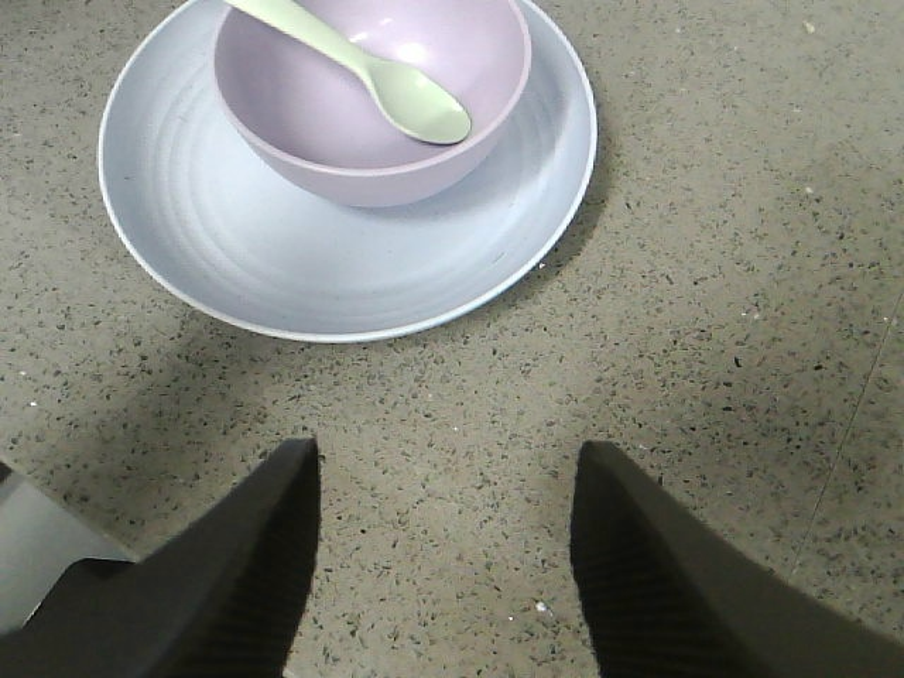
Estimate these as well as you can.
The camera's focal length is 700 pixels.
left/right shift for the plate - Left by 7.4 cm
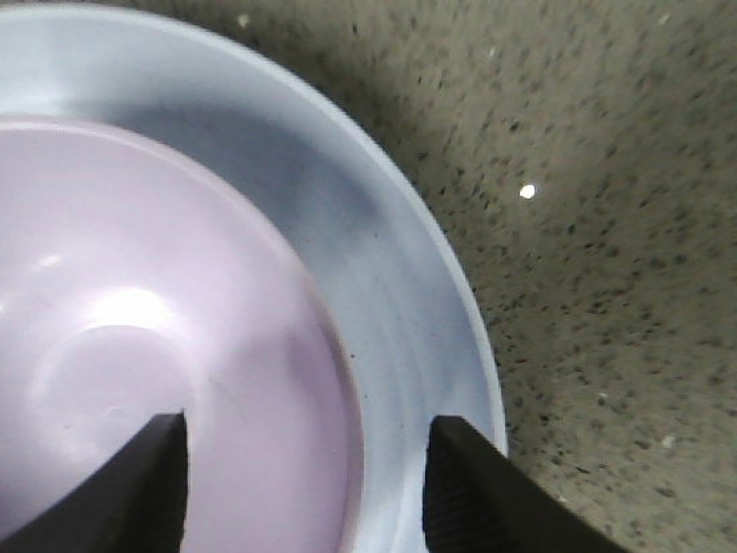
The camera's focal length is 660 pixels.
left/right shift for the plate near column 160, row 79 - Left by 3.7 cm
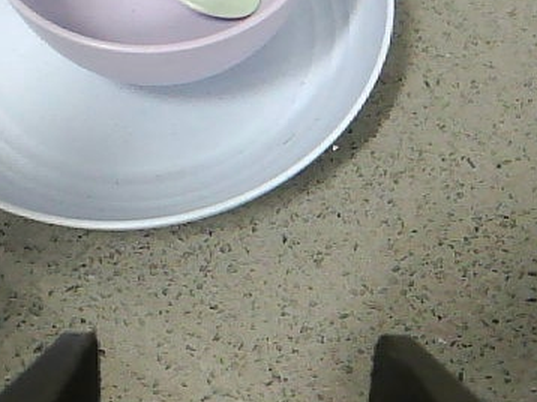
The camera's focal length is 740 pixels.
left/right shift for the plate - Left by 7.2 cm
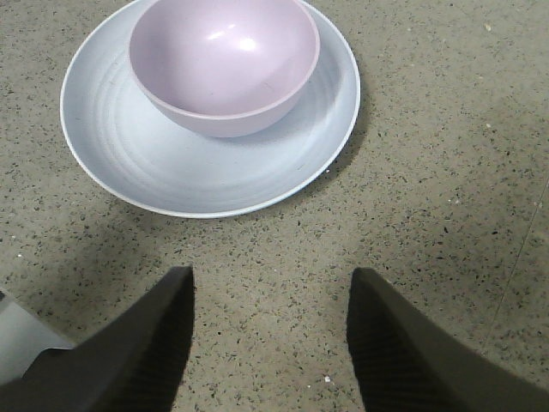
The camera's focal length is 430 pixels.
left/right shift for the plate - Left by 7.4 cm
